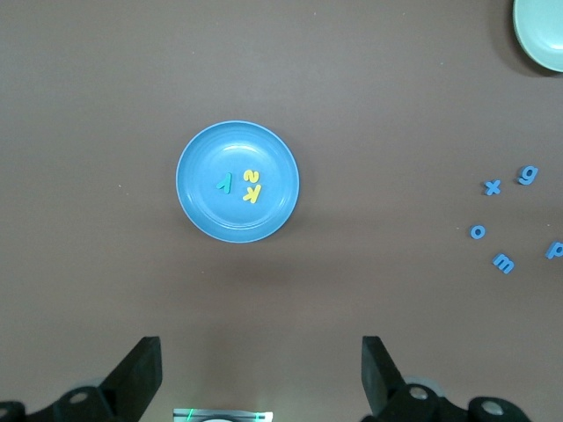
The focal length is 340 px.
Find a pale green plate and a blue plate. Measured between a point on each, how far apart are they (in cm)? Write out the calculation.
Pale green plate: at (541, 36), depth ≈ 52.7 cm
Blue plate: at (234, 221), depth ≈ 57.9 cm
Offset across the image ≈ 56.3 cm
Depth offset = 57.9 − 52.7 = 5.2 cm
Distance = √(offset across the image² + depth offset²) = √(56.3² + 5.2²) = 56.5 cm
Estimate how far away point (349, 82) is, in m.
0.542
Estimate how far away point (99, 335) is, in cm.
62.8
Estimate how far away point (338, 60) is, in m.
0.534
